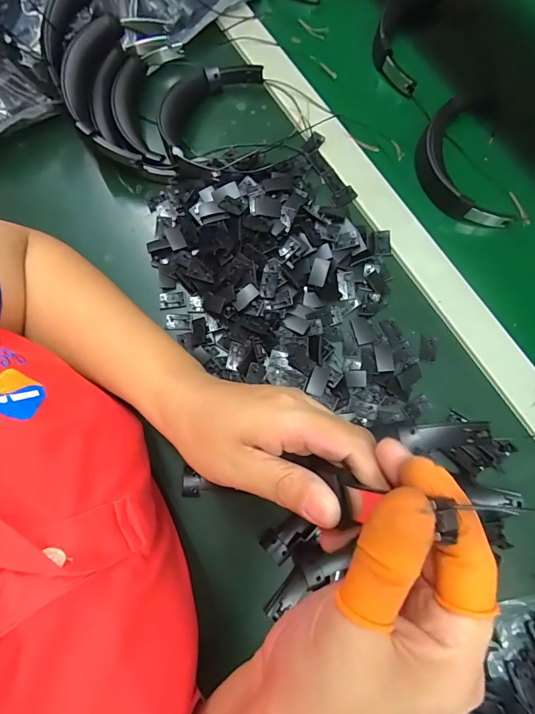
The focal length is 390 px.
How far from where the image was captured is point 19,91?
38.4 centimetres

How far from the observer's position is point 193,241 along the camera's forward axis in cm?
37.5

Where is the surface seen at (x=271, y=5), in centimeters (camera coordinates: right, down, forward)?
(0.4, -42.3, 46.6)

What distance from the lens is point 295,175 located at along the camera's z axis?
0.393 m

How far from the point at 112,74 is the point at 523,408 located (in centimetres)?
51.5

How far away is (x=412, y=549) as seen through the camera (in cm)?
13.8

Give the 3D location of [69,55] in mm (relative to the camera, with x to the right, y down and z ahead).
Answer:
(-183, -279, 358)

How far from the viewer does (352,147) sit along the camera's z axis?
1.350 feet

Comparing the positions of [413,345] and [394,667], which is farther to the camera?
[413,345]

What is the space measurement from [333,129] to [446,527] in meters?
0.400

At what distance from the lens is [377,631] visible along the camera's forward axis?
0.450 feet

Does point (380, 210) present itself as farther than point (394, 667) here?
Yes

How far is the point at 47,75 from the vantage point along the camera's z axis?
1.231ft

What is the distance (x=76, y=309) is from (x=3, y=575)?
0.169 metres

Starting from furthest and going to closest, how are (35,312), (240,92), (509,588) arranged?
(240,92)
(509,588)
(35,312)

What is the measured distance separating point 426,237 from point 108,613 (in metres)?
0.376

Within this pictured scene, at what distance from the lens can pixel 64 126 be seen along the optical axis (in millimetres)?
416

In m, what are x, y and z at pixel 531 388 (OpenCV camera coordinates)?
(0.240, 0.028, 0.352)

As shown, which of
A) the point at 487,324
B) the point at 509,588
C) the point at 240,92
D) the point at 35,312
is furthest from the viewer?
the point at 240,92

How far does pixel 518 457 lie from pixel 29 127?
580 millimetres

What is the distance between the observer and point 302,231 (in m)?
0.368

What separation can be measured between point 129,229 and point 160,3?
236 mm

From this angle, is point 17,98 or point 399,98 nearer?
point 17,98
